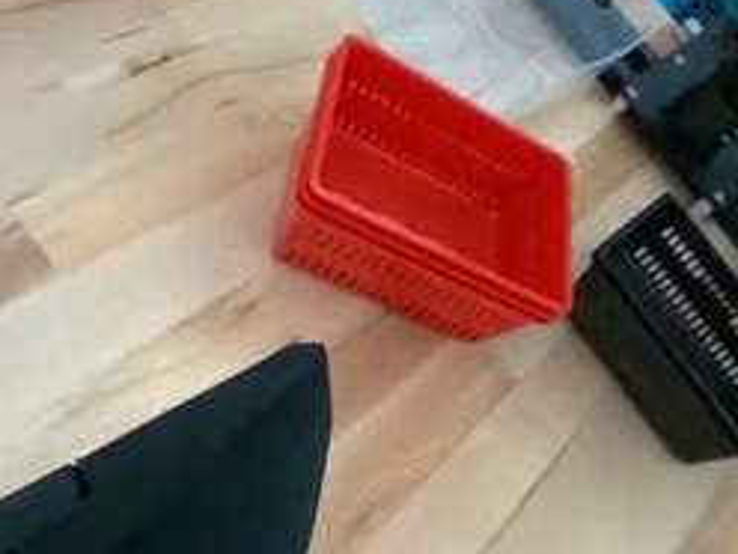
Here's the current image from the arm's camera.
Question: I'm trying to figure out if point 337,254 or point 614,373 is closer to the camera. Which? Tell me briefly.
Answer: Point 337,254 is closest.

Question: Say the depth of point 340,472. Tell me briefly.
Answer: 463 mm, roughly.

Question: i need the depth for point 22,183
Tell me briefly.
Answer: Roughly 451 mm from the viewpoint.

